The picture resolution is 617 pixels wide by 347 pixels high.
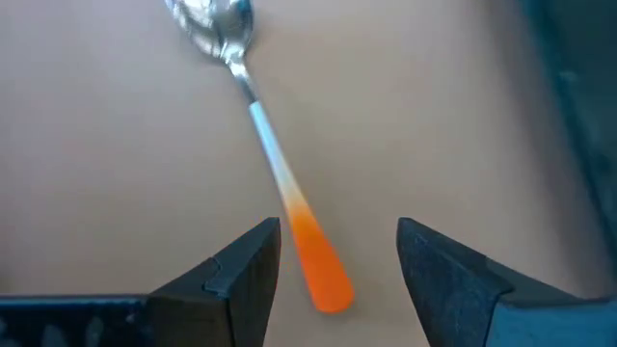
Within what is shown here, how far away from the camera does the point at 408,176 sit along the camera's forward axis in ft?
0.47

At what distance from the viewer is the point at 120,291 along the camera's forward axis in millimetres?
132

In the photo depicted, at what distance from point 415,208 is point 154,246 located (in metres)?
0.12

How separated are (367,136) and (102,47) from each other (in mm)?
125

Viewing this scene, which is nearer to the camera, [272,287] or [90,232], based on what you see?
[272,287]

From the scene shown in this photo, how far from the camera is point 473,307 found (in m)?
0.06

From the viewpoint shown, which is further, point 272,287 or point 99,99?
point 99,99

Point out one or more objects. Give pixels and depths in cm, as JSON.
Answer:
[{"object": "small silver-bowled spoon", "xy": [274, 169], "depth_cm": 13.9}]

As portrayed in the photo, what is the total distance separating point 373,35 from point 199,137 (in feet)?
0.31

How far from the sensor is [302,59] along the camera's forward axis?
0.14m

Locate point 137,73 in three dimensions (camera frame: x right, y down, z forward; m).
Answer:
(-0.077, -0.046, 0.137)

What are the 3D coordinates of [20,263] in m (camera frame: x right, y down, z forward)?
(-0.122, 0.036, 0.130)

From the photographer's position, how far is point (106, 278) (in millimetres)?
131

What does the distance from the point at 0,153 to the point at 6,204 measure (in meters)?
0.02

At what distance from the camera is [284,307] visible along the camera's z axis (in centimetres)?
13.7

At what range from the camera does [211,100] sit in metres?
0.14

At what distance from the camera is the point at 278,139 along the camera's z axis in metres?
0.14
